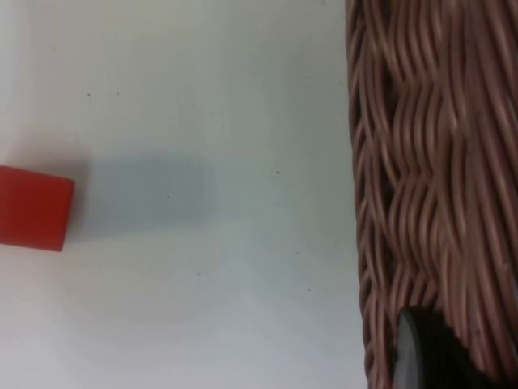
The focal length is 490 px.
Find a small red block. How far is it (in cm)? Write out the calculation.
Pixel: (32, 207)
Endpoints: (25, 246), (38, 172)
Size in the image = sqrt((38 - 25)^2 + (246 - 172)^2) = 75 px
True size ≈ 3.0 cm
Depth = focal length * true size / size in the image = 490 * 3.0 / 75 = 19.6 cm
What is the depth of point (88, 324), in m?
0.23
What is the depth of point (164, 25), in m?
0.25
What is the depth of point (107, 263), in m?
0.24
